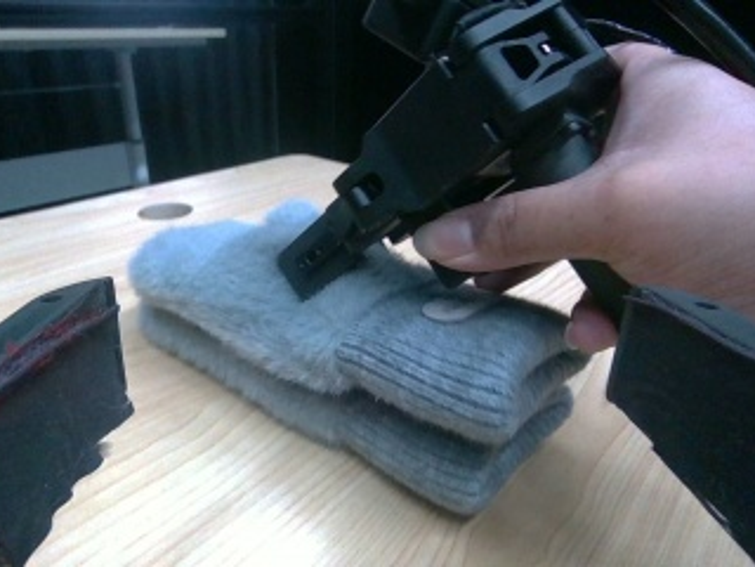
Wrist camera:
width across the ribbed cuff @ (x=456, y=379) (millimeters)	69
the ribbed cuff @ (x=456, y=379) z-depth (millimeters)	158
